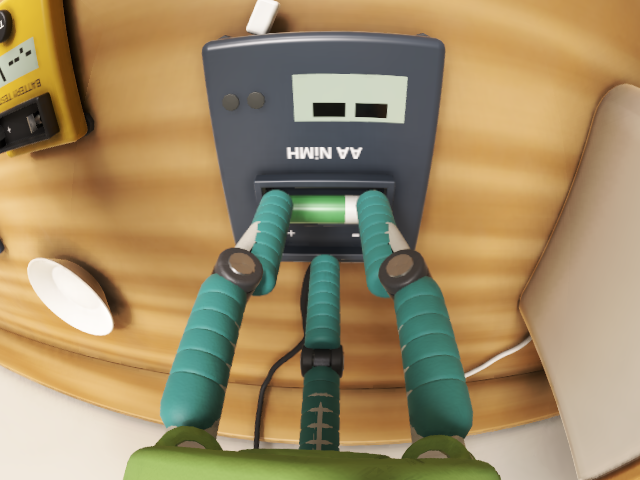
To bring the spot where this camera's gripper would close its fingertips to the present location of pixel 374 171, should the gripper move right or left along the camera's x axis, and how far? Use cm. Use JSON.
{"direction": "right", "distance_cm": 2.5}

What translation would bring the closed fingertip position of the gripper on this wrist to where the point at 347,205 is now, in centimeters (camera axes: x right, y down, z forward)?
(1.1, -1.7, 2.1)

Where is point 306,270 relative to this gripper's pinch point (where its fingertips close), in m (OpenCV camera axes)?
(-0.011, 0.020, 0.088)

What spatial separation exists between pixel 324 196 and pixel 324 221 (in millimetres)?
12

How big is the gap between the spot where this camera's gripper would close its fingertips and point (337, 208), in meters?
0.027

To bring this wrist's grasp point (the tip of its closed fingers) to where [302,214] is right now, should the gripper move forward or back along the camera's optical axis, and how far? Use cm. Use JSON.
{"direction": "forward", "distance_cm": 2.2}

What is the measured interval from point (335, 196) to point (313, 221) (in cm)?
1.6

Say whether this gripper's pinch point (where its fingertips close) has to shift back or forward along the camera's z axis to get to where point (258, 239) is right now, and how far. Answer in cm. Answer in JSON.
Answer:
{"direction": "back", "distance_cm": 2.8}

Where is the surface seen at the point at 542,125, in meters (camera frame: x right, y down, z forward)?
(0.134, -0.069, 0.150)

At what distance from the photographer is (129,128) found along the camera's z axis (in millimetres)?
162

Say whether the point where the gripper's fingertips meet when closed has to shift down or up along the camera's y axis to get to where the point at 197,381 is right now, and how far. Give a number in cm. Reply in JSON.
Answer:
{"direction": "down", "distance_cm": 2.9}

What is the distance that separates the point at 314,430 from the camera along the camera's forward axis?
9.2 cm

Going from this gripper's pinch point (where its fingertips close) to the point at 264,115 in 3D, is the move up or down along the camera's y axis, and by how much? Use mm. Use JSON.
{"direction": "up", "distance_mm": 58}

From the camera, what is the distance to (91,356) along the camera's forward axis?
0.363m

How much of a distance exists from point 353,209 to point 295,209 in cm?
2.8

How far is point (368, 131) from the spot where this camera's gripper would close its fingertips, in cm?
5.6

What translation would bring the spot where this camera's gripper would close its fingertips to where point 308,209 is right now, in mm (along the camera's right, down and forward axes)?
(-7, -15, 22)

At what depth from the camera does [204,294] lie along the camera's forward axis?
7.8 cm

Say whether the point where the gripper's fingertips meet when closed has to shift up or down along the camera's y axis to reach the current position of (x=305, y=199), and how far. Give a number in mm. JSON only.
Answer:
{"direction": "up", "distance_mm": 20}

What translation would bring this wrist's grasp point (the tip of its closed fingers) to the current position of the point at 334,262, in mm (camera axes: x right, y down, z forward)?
(5, 9, 16)
